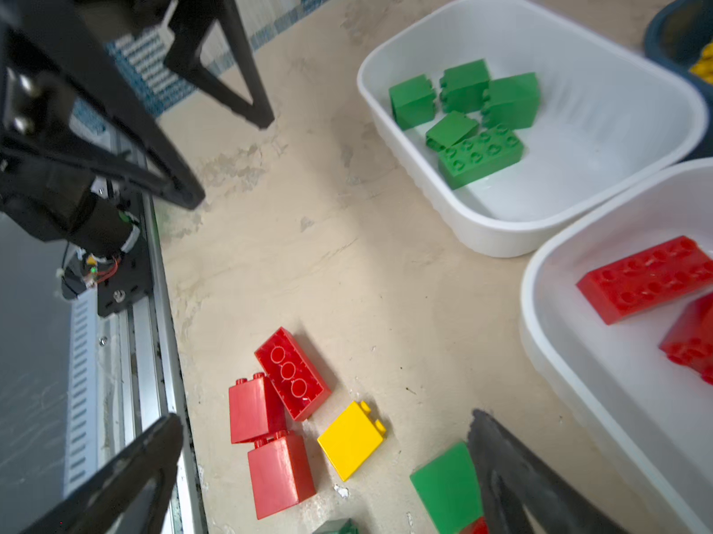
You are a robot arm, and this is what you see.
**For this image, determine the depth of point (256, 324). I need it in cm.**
29.1 centimeters

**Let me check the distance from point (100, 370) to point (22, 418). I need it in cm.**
10.3 centimeters

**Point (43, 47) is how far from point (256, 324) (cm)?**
23.8 centimeters

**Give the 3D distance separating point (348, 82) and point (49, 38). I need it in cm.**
37.4 centimeters

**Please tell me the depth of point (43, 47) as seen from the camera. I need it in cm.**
8.4 centimeters

